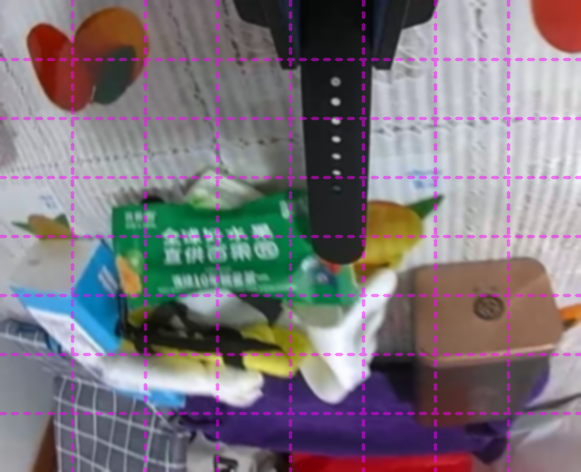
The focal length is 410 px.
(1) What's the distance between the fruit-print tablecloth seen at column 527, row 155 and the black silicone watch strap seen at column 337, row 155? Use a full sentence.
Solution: The straight-line distance between the fruit-print tablecloth seen at column 527, row 155 and the black silicone watch strap seen at column 337, row 155 is 0.106 m.
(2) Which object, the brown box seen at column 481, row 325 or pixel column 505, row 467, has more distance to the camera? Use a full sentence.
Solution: Seen from the camera, of the brown box seen at column 481, row 325 and pixel column 505, row 467 the further one is pixel column 505, row 467.
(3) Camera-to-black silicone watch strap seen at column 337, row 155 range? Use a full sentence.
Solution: The distance between the lens and the black silicone watch strap seen at column 337, row 155 is 0.122 m.
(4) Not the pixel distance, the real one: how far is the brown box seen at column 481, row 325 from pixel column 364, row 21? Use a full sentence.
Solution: The real-world distance between the brown box seen at column 481, row 325 and pixel column 364, row 21 is approximately 0.167 m.
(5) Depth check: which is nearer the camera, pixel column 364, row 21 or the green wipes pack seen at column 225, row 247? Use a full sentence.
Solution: Comparing pixel column 364, row 21 with the green wipes pack seen at column 225, row 247, the nearer to the camera is pixel column 364, row 21.
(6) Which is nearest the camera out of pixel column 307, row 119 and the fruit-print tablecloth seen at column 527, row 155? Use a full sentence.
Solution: In this photo, of pixel column 307, row 119 and the fruit-print tablecloth seen at column 527, row 155, the one closer to the camera is pixel column 307, row 119.
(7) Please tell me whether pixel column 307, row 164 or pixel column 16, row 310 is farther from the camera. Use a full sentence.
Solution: In terms of distance to the camera, between pixel column 307, row 164 and pixel column 16, row 310 the larger belongs to pixel column 16, row 310.
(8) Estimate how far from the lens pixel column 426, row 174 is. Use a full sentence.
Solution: Measured from the camera, pixel column 426, row 174 is 0.181 m away.
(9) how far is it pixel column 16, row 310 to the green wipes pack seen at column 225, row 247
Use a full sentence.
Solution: As the crow flies, pixel column 16, row 310 to the green wipes pack seen at column 225, row 247 is 0.441 m.
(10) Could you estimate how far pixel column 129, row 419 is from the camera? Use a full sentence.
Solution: Looking through the camera, pixel column 129, row 419 is about 0.488 m away.
